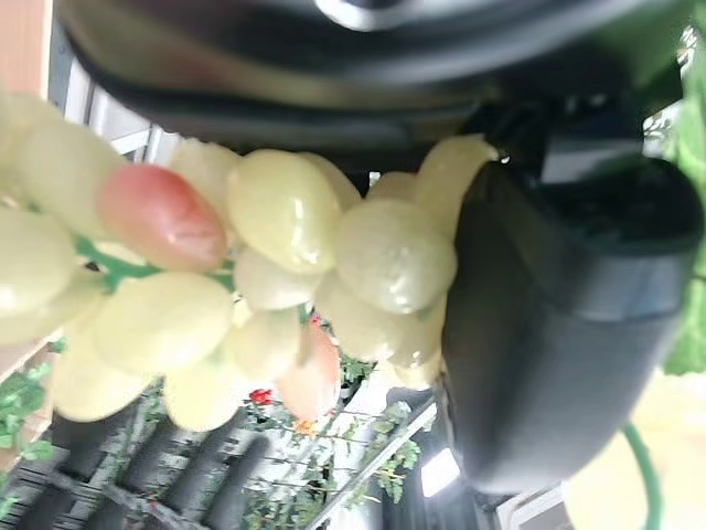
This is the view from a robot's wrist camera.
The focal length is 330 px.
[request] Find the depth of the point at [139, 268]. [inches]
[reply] approx. 3.0 inches
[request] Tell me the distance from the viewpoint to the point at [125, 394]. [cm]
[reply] approx. 7.8 centimeters
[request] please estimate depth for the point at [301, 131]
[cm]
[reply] approx. 6.1 centimeters
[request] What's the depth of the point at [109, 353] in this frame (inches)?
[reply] approx. 2.6 inches
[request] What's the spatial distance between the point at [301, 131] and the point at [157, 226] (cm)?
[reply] approx. 3.5 centimeters
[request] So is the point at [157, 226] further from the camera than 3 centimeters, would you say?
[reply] yes
